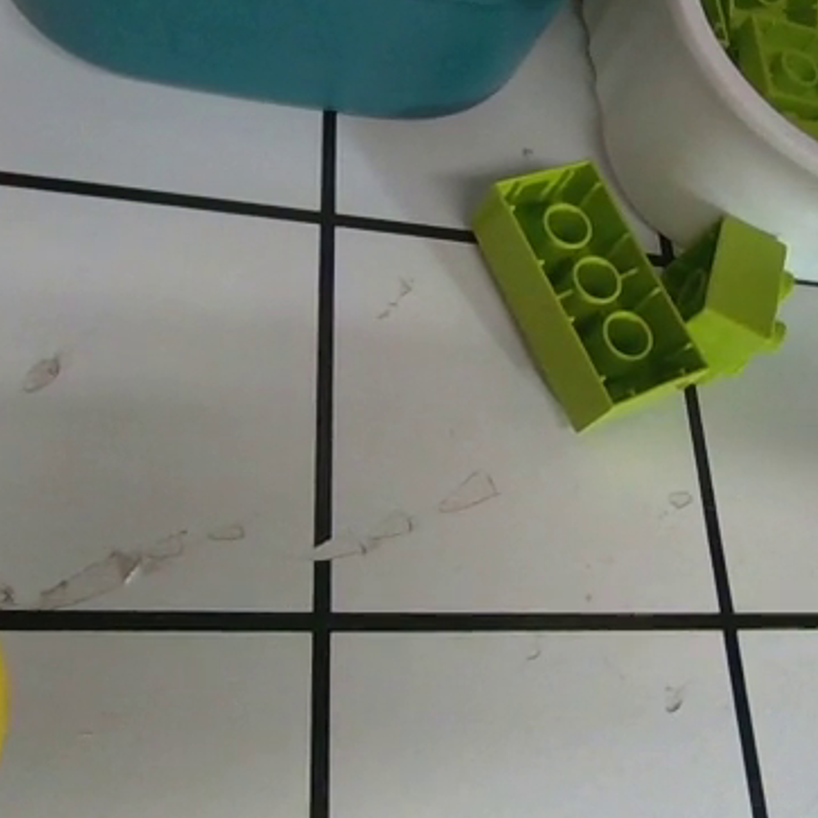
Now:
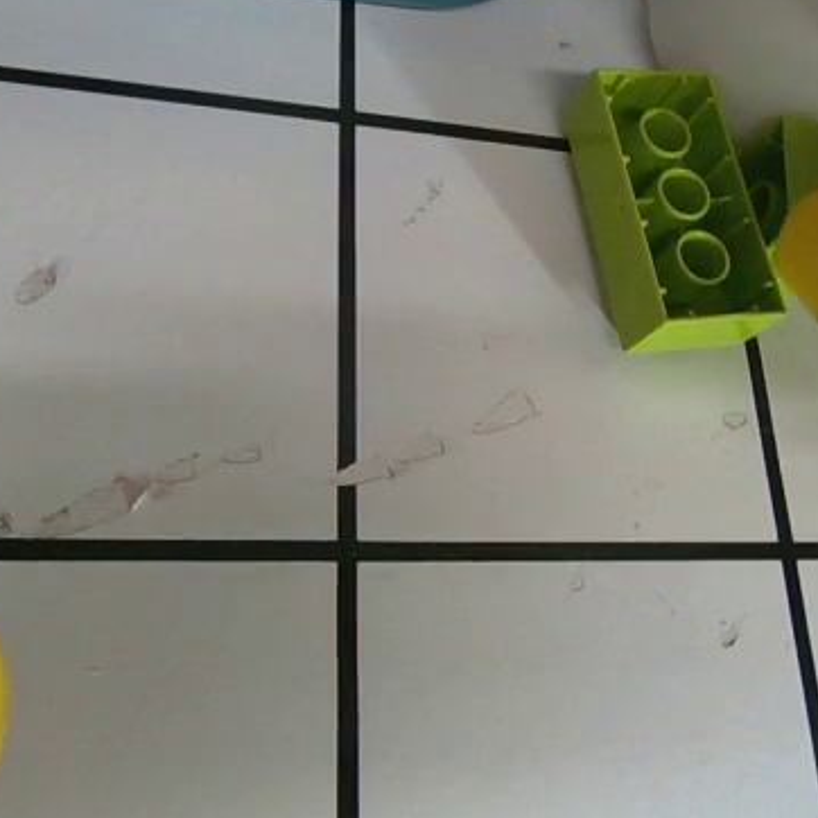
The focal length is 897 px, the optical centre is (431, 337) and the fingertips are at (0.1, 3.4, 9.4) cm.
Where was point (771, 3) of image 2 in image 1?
[706, 124]
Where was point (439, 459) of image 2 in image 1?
[407, 536]
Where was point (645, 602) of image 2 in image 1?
[596, 669]
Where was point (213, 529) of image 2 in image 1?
[199, 602]
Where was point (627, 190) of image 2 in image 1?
[547, 284]
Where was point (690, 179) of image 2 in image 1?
[599, 265]
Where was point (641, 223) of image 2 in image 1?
[565, 314]
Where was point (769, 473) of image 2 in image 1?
[711, 548]
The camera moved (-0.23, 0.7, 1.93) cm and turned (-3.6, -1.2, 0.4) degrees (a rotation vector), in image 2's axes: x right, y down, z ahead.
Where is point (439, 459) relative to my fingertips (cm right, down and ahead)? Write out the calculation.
In image 1: (407, 536)
Lens distortion: small
Without the rotation = (407, 536) rotated by (3.6, 1.2, -0.4) degrees = (427, 478)
Disparity in y = 478 - 459 = 19 px
Pixels from centre = 478 - 337 = 141 px
Depth = (focal length * move down - pixels from centre * move ahead) / disparity = (897 * 0.7 - 141 * 1.93) / 19 = (627.9 - 272.13) / 19 = 355.77 / 19 = 18.7 cm
Right of the camera = (x - centre x) * depth / focal length = (439 - 431) * 18.7 / 897 = 0.2 cm
Down from the camera = (y - centre y) * depth / focal length = (459 - 337) * 18.7 / 897 = 2.5 cm
Offset = (right, down, depth) - fingertips = (0.2, 2.5, 18.7) - (0.1, 3.4, 9.4) = (0.1, -0.9, 9.3) cm
Would closing now pinch that exact spot? no
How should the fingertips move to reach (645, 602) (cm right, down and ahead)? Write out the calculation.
In image 1: (596, 669)
Lens distortion: small
Without the rotation = (596, 669) rotated by (3.6, 1.2, -0.4) degrees = (614, 606)
Disparity in x = 614 - 645 = -31 px
Pixels from centre = 614 - 431 = 183 px
Depth = (focal length * move right - pixels from centre * move ahead) / disparity = (897 * (-0.23) - 183 * 1.93) / (-31) = (-206.31 - 353.19) / (-31) = -559.5 / (-31) = 18.0 cm
Right of the camera = (x - centre x) * depth / focal length = (645 - 431) * 18.0 / 897 = 4.3 cm
Down from the camera = (y - centre y) * depth / focal length = (602 - 337) * 18.0 / 897 = 5.3 cm
Offset = (right, down, depth) - fingertips = (4.3, 5.3, 18.0) - (0.1, 3.4, 9.4) = (4.2, 1.9, 8.6) cm
Would closing now pinch that exact spot? no
